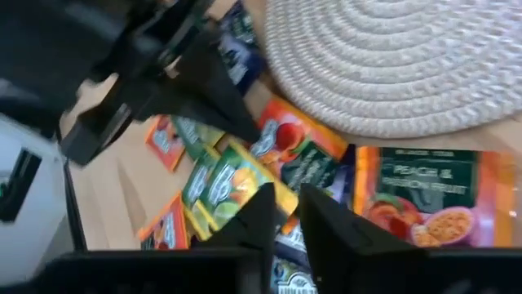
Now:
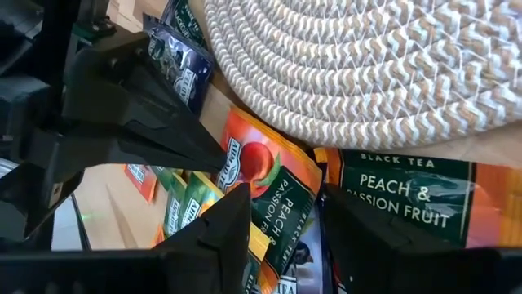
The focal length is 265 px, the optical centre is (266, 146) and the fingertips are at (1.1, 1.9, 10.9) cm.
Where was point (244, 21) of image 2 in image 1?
[300, 39]
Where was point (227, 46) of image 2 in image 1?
[280, 53]
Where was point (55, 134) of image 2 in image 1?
[153, 81]
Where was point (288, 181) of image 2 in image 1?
[315, 151]
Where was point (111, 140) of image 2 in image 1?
[186, 100]
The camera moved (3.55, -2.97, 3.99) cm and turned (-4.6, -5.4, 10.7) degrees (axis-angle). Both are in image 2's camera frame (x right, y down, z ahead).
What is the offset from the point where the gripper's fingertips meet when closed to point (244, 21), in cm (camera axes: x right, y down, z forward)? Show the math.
Same point in image 1: (300, 39)
Lens distortion: small
Without the rotation = (300, 39) rotated by (4.6, 5.4, -10.7) degrees = (304, 5)
Disparity in x = 304 - 244 = 60 px
Pixels from centre = 304 - 266 = 38 px
Depth = (focal length * move right - pixels from centre * move ahead) / disparity = (265 * 3.55 - 38 * 3.99) / 60 = (940.75 - 151.62) / 60 = 789.13 / 60 = 13.2 cm
Right of the camera = (x - centre x) * depth / focal length = (244 - 266) * 13.2 / 265 = -1.1 cm
Down from the camera = (y - centre y) * depth / focal length = (21 - 146) * 13.2 / 265 = -6.2 cm
From the fingertips = (right, down, depth) - fingertips = (-1.1, -6.2, 13.2) - (1.1, 1.9, 10.9) = (-2.2, -8.1, 2.3) cm
Is that point where the fingertips would close? no
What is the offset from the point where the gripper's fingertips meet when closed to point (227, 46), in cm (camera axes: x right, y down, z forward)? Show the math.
Same point in image 1: (280, 53)
Lens distortion: small
Without the rotation = (280, 53) rotated by (4.6, 5.4, -10.7) degrees = (286, 24)
Disparity in x = 286 - 227 = 59 px
Pixels from centre = 286 - 266 = 20 px
Depth = (focal length * move right - pixels from centre * move ahead) / disparity = (265 * 3.55 - 20 * 3.99) / 59 = (940.75 - 79.8) / 59 = 860.95 / 59 = 14.6 cm
Right of the camera = (x - centre x) * depth / focal length = (227 - 266) * 14.6 / 265 = -2.1 cm
Down from the camera = (y - centre y) * depth / focal length = (46 - 146) * 14.6 / 265 = -5.5 cm
From the fingertips = (right, down, depth) - fingertips = (-2.1, -5.5, 14.6) - (1.1, 1.9, 10.9) = (-3.2, -7.4, 3.7) cm
Is that point where the fingertips would close? no
